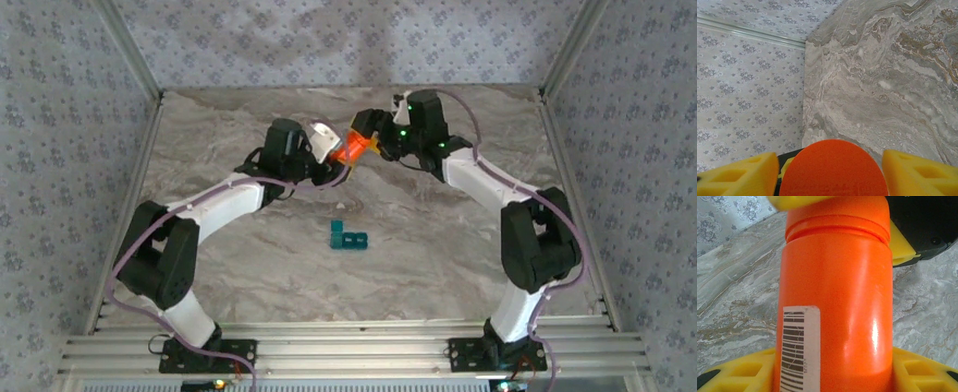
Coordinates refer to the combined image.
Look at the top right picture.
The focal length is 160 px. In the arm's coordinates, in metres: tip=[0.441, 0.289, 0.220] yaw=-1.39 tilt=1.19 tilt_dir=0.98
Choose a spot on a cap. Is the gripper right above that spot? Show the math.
Cap: pixel (833, 169)
Spot straight below the gripper: (829, 158)
Gap right in the image: about 0.014 m
Gap up in the image: about -0.004 m
Image right, in the arm's axes = (cos(yaw), sin(yaw)) = (cos(-1.39), sin(-1.39)) = (0.180, -0.984)
Image up, in the arm's axes = (-sin(yaw), cos(yaw)) = (0.984, 0.180)
Move = gap right * image right + gap up * image up = 0.014 * (0.180, -0.984) + (-0.004) * (0.984, 0.180) = (-0.001, -0.014) m
Goal = tip + move = (0.441, 0.289) + (-0.001, -0.014) = (0.440, 0.275) m
Distance to move = sqrt((-0.001)^2 + (-0.014)^2) = 0.014 m
Lined up (within 0.02 m)? 0.014 < 0.02, so yes
